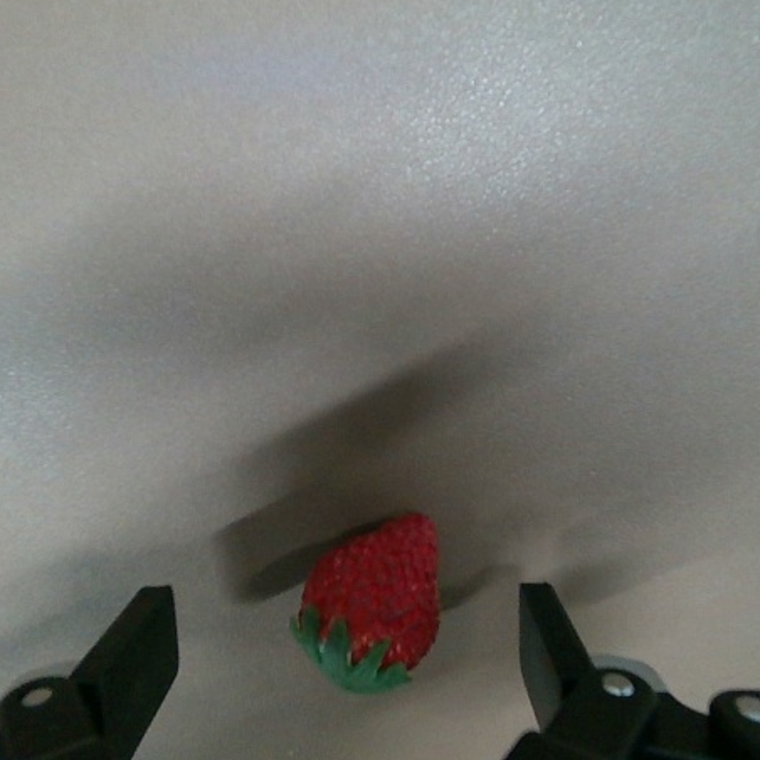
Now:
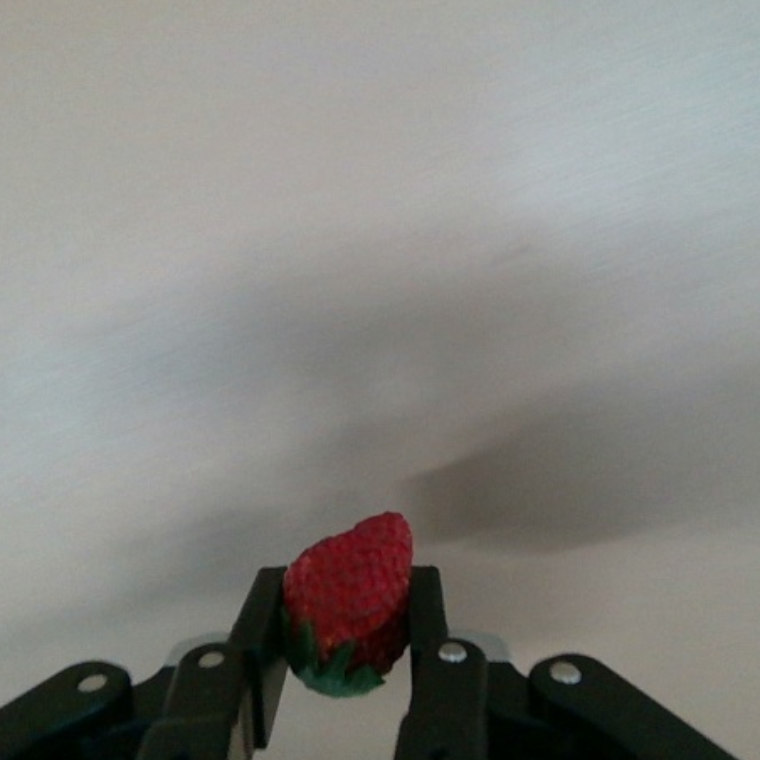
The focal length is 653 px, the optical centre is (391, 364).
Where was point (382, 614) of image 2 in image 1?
moved
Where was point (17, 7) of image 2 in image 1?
out of view
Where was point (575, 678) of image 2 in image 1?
on the gripper
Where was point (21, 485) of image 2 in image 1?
out of view
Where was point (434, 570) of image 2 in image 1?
on the gripper
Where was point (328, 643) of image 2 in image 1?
moved
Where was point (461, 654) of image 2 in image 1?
on the gripper
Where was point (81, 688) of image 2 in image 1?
on the gripper
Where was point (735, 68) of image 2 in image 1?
out of view
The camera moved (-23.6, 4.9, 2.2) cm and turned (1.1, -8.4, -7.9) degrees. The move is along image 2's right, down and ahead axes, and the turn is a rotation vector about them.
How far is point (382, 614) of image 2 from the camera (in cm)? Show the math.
Same point in image 1: it moved, so can't triangulate
Estimated depth ~ 13.5 cm
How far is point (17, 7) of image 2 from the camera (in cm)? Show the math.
Same point in image 1: out of view, so can't triangulate
Estimated depth ~ 18.3 cm
